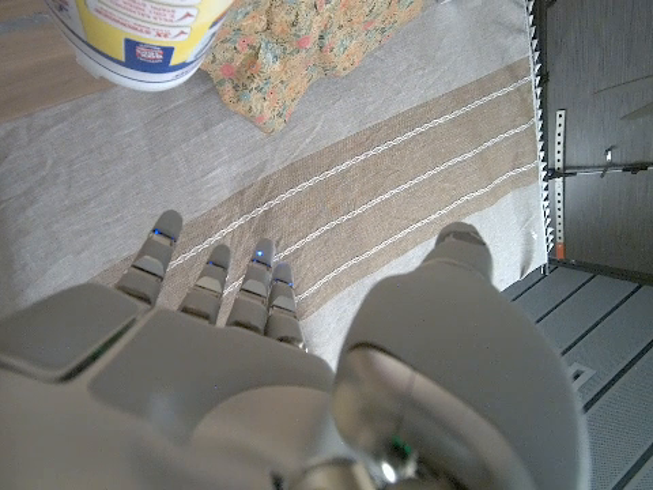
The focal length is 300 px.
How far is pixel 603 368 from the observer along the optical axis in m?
1.542

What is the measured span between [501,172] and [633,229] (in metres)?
1.443

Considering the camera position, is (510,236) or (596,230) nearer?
(510,236)

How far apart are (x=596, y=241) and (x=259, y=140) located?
7.238ft

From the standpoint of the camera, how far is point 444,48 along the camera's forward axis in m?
0.809

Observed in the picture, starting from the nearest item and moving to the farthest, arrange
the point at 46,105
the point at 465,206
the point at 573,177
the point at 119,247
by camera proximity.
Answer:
the point at 46,105
the point at 119,247
the point at 465,206
the point at 573,177

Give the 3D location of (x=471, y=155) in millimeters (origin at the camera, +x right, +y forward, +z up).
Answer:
(392, 903, 226)

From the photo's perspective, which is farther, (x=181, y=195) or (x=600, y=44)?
(x=600, y=44)

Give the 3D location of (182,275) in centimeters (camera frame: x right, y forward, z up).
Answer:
(-30.0, 59.5, -5.9)

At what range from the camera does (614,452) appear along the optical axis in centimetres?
125.4

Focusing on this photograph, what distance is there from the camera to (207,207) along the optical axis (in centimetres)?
60.1

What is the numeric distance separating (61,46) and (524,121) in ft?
3.582

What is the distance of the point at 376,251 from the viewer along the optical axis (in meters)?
0.811

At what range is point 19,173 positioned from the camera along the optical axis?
44.2cm

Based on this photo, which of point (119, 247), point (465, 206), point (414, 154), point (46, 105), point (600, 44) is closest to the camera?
point (46, 105)

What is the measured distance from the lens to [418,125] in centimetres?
80.9

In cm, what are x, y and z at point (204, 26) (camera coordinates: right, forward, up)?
(-6.2, 15.0, 10.2)

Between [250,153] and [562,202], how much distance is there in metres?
2.122

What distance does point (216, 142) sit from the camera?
592 millimetres

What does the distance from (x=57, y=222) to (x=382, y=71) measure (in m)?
0.735

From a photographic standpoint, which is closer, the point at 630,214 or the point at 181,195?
the point at 181,195

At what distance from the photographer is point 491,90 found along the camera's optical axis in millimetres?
897

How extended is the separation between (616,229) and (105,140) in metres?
2.437
